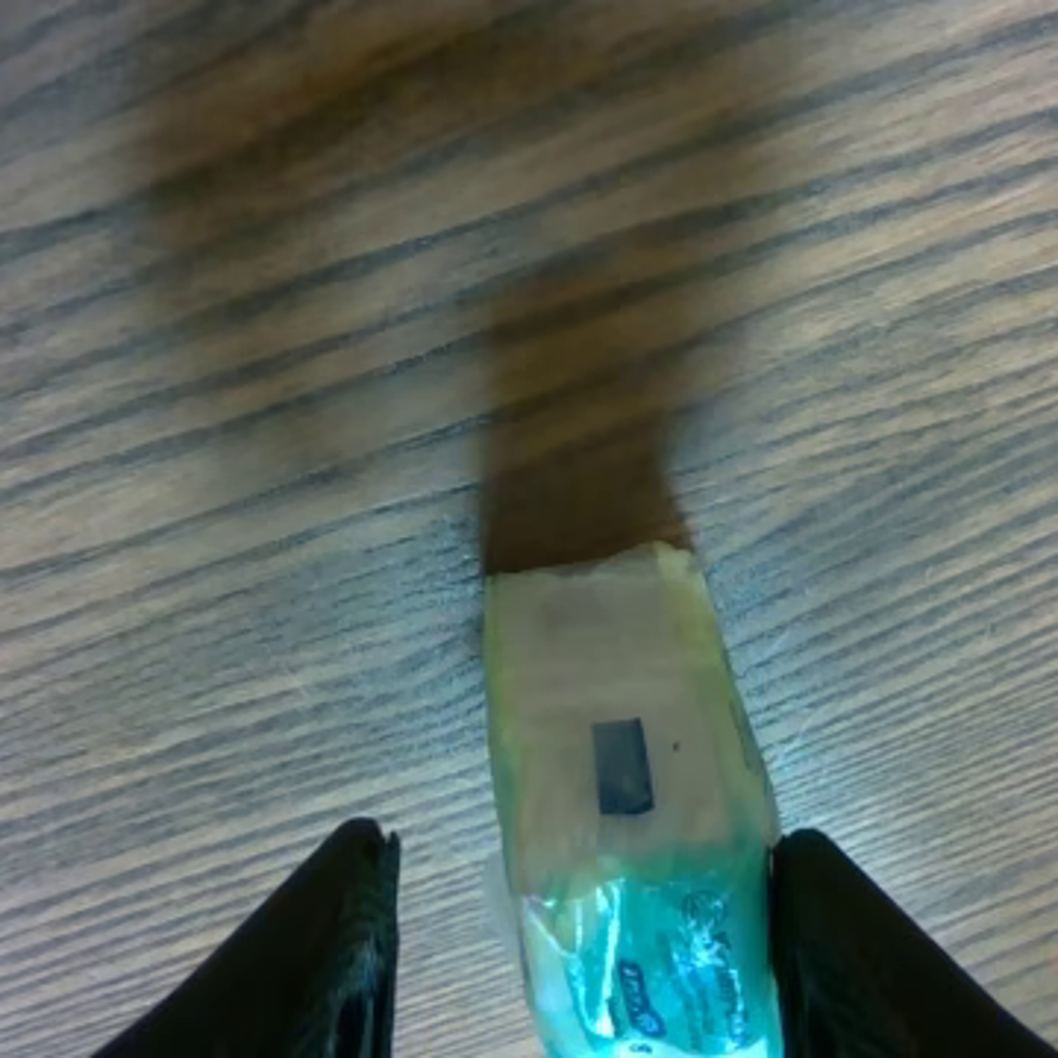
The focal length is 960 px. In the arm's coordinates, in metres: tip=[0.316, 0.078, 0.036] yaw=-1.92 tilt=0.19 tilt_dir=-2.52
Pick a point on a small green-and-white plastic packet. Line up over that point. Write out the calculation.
Small green-and-white plastic packet: pixel (636, 809)
Spot straight below the gripper: (609, 875)
Gap right in the image ≈ 0.003 m
Gap up in the image ≈ 0.007 m
Image right, in the arm's axes = (cos(yaw), sin(yaw)) = (cos(-1.92), sin(-1.92)) = (-0.342, -0.940)
Image up, in the arm's axes = (-sin(yaw), cos(yaw)) = (0.940, -0.342)
Move = gap right · image right + gap up · image up = 0.003 · (-0.342, -0.940) + 0.007 · (0.940, -0.342) = (0.006, -0.005) m
New position = tip + move = (0.316, 0.078) + (0.006, -0.005) = (0.322, 0.073) m
Length of the move = √(0.006² + (-0.005)²) = 0.008 m
Lined up before moving (within 0.02 m)? 0.008 < 0.02, so yes
